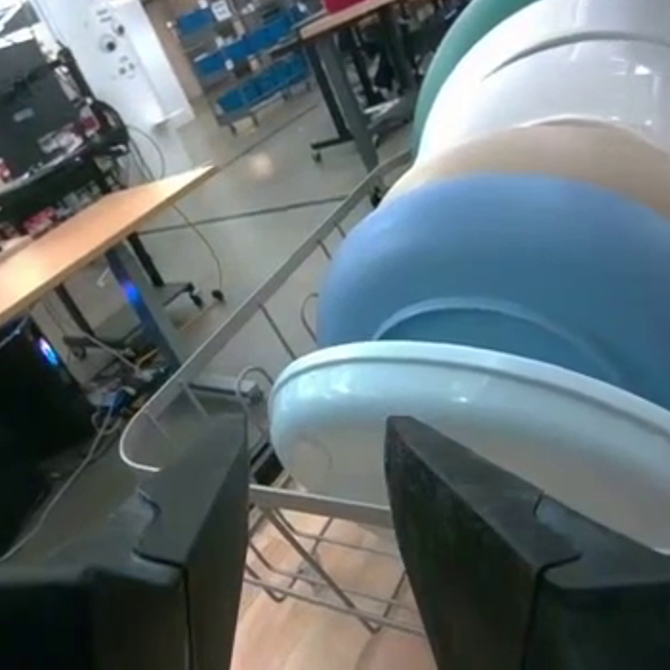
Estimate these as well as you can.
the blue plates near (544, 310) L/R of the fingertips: right
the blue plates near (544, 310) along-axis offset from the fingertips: 0.112 m
